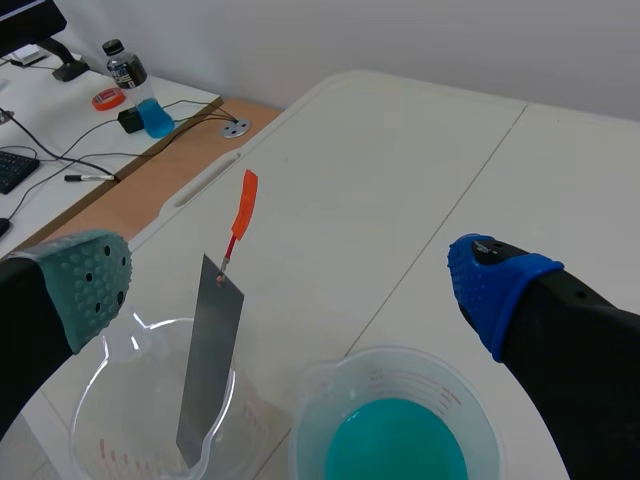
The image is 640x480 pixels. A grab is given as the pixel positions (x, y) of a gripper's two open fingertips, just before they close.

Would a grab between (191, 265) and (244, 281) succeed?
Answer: No

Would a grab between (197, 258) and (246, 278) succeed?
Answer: No

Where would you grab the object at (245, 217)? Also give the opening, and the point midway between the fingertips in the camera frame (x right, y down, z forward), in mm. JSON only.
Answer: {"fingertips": [[229, 218], [259, 226]], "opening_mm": 37, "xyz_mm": [-81, -15, 392]}

